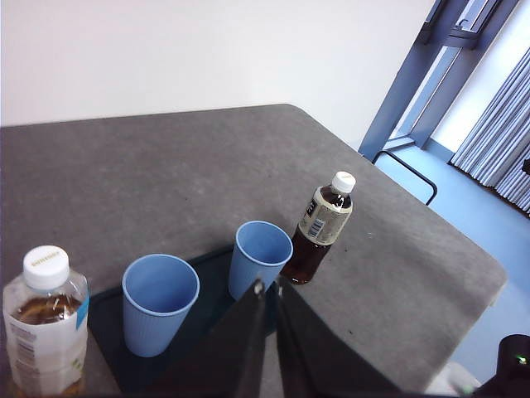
> A hand sweeping in sideways from the left side of the frame would come level with which one first, the blue cup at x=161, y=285 or the cap at x=46, y=269? Format: JSON
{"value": "the cap"}
> Would pushing the bottle at x=330, y=207 away from the cap at x=46, y=269 send it rightward in this image? Format: JSON
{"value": "yes"}
> Judged from the camera's view, is the sentence 'the bottle at x=330, y=207 is not on the gripper's left' false or true? Format: JSON
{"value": "true"}
> Imagine arms parked at each side of the frame. Which arm, right or left, would need to stretch more to reach the blue cup? Format: JSON
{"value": "right"}
